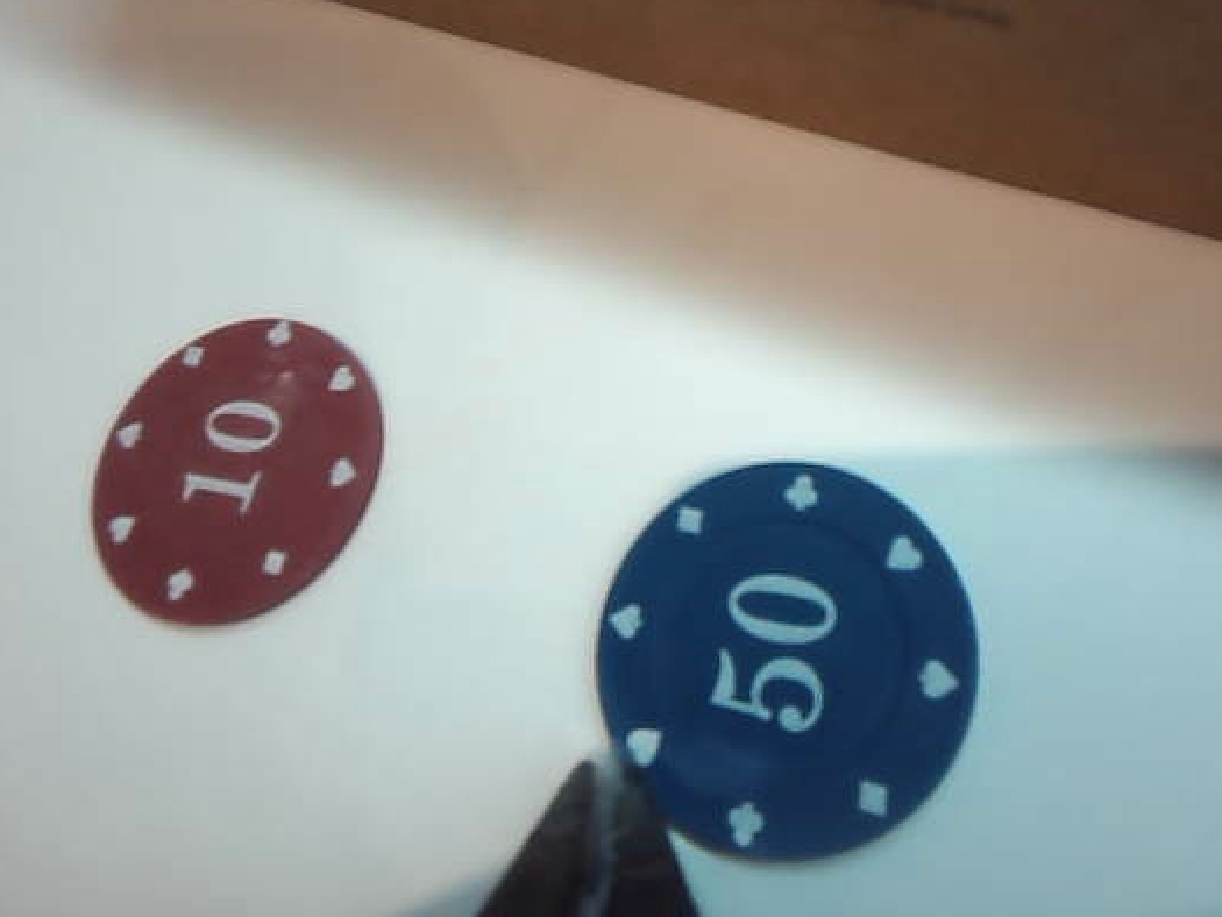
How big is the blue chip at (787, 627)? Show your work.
True size ~ 3.8 cm
Endpoints: (787, 464), (787, 857)
Size in the image = 857 - 464 = 393 px
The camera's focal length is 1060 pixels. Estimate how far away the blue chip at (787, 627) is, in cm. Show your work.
Distance from the camera = focal length * true size / size in the image = 1060 * 3.8 / 393 = 10.2 cm
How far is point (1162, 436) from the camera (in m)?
0.107
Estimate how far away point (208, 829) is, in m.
0.117
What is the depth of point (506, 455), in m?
0.125
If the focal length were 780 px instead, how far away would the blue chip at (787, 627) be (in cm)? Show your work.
Distance from the camera = focal length * true size / size in the image = 780 * 3.8 / 393 = 7.5 cm
